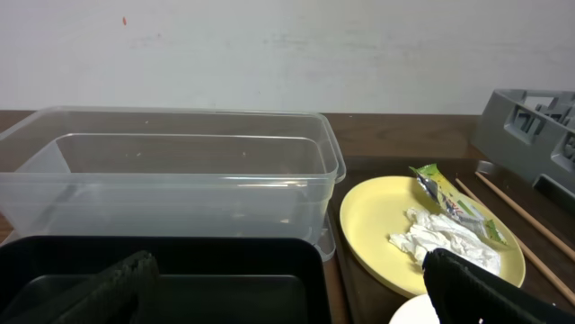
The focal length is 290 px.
Check whether the plate at column 378, row 201 sits less than 6 inches away from the jaw tips. (Y/N)
Answer: N
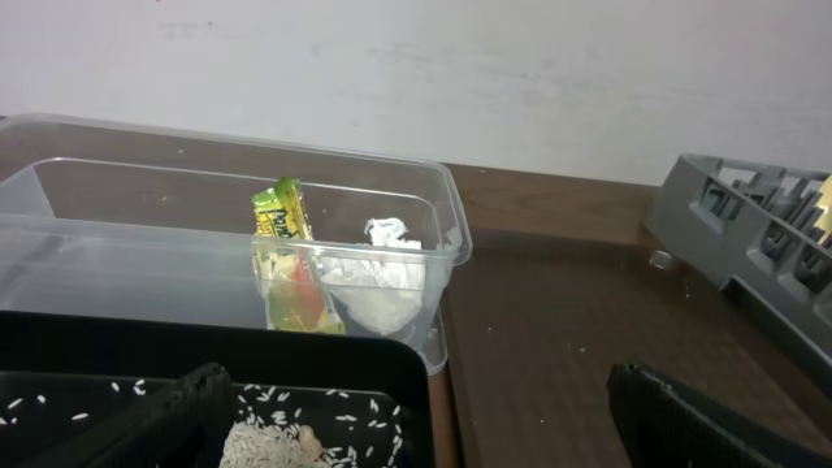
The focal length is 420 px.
Check whether the dark brown serving tray at column 564, row 307 sits less than 30 inches away from the jaw tips. (Y/N)
Answer: Y
